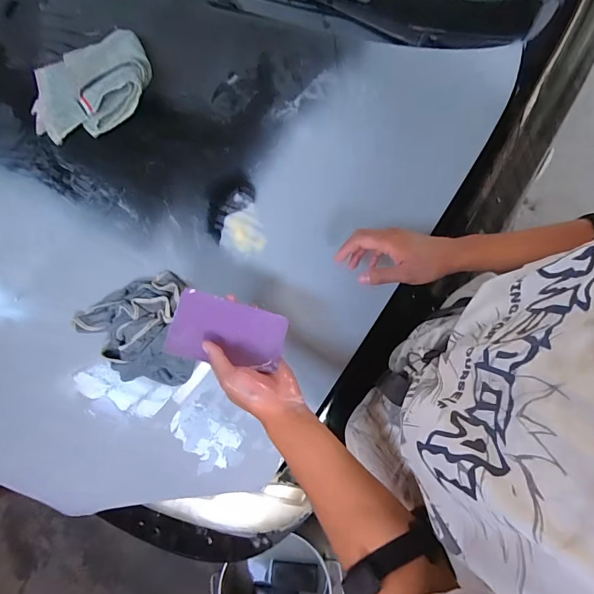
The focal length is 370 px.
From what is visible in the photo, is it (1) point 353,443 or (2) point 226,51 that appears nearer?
(1) point 353,443

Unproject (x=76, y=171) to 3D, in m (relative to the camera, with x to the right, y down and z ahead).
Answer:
(-0.405, -0.230, 0.690)

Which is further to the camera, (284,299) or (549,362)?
(284,299)

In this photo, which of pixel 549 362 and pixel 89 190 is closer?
pixel 549 362

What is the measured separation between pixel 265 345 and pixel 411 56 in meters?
0.574

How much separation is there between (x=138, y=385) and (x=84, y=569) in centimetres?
120.9

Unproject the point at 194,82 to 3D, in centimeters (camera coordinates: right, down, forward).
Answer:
(-19.0, -40.1, 70.0)

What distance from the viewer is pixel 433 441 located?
28.1 cm

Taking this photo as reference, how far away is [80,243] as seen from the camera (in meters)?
0.661

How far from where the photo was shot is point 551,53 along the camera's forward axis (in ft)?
2.195

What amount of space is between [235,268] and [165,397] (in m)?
0.235

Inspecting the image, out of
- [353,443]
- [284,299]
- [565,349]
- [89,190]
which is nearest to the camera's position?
[565,349]

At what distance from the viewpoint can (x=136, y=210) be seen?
2.150 feet

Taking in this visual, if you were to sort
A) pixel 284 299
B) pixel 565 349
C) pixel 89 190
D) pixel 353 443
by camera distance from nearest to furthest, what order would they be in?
pixel 565 349
pixel 353 443
pixel 284 299
pixel 89 190

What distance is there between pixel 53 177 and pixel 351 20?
0.640 m

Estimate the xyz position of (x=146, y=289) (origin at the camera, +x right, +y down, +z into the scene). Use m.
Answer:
(-0.238, -0.012, 0.593)

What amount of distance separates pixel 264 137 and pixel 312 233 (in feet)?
0.616

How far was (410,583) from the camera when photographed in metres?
0.319

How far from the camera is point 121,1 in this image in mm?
775

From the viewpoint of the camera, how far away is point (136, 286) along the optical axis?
60.8 cm

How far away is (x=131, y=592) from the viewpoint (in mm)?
1307

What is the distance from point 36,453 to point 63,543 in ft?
3.455

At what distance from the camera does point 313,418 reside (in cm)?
42.4
